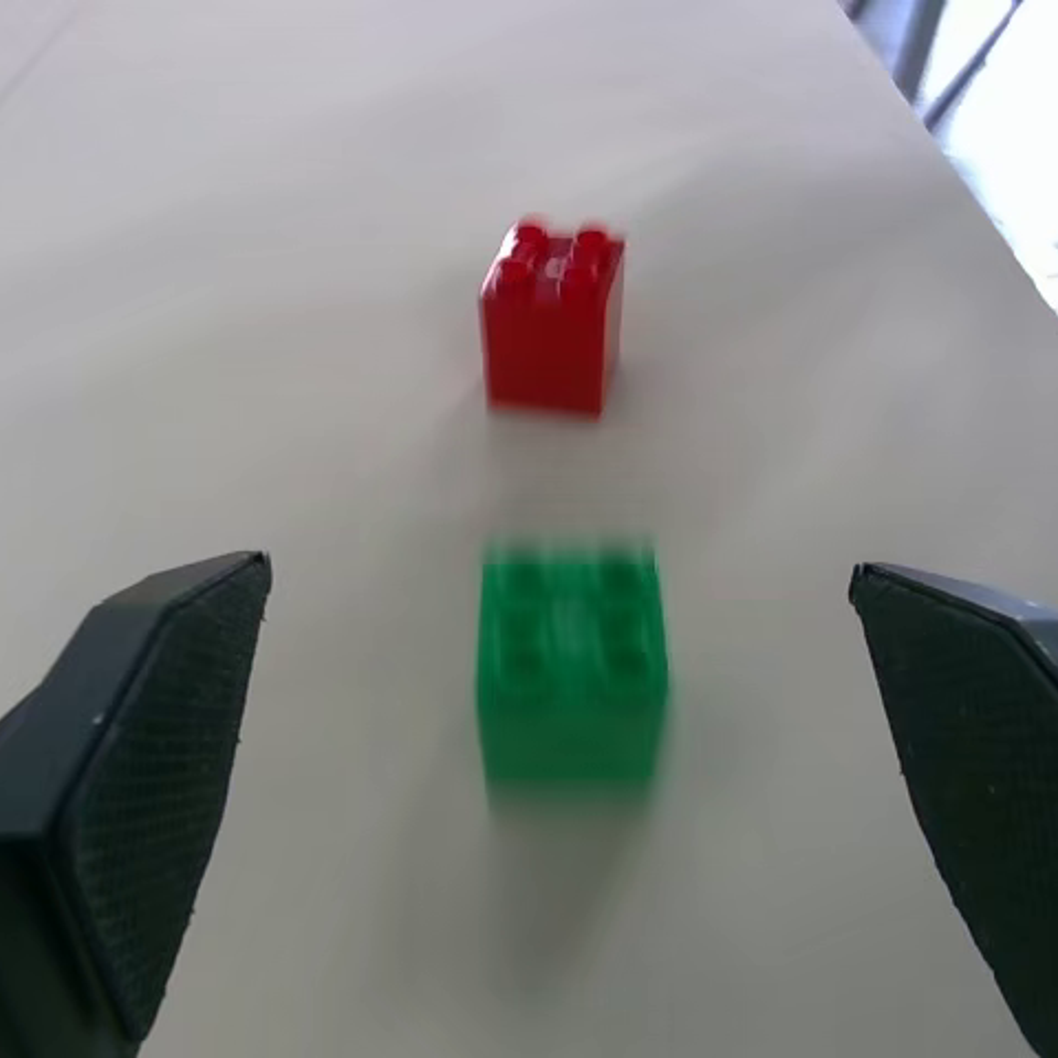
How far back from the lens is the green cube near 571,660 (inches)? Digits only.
5.8
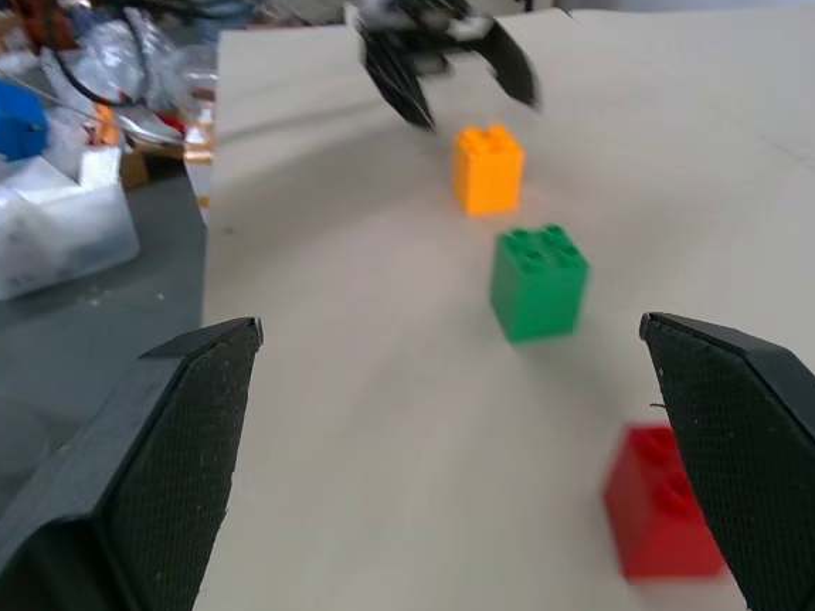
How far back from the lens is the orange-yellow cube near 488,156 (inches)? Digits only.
11.7
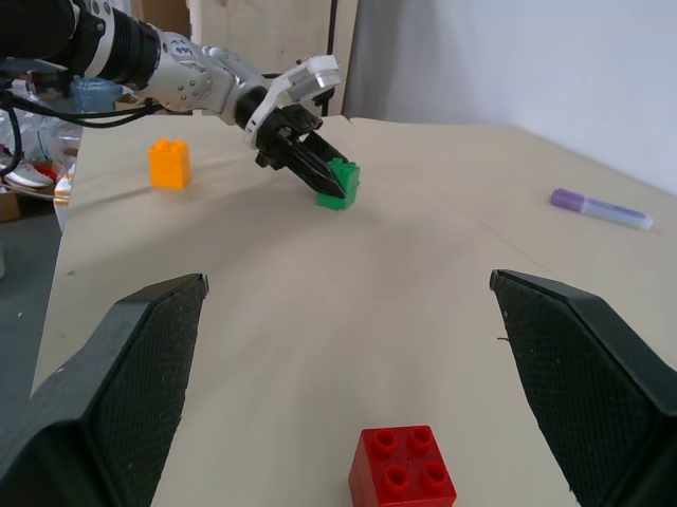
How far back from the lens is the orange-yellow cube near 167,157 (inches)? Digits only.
15.5
